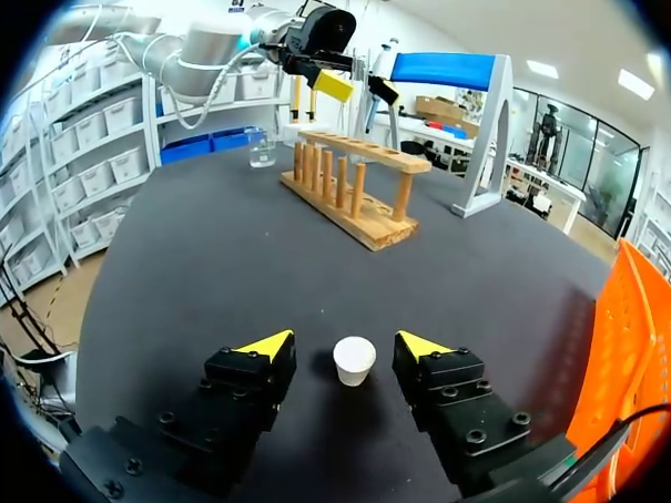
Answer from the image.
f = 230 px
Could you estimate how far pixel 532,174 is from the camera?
1141 mm
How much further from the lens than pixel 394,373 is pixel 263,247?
101 mm
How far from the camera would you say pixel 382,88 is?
250 mm
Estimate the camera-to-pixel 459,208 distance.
299 mm
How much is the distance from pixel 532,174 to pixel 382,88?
1629 mm
